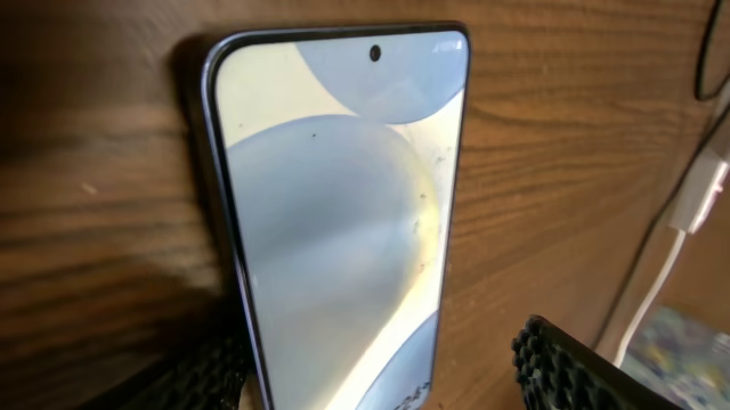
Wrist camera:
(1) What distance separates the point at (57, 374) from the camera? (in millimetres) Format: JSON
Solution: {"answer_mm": 73}
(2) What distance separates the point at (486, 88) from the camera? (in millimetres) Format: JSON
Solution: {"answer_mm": 126}
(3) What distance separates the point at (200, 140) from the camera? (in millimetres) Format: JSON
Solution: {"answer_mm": 69}
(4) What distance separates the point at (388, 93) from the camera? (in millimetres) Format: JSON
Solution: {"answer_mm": 89}
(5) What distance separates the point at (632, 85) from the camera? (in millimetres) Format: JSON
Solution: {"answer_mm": 211}
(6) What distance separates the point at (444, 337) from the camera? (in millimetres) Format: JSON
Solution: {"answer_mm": 175}
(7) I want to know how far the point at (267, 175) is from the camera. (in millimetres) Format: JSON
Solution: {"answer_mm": 75}
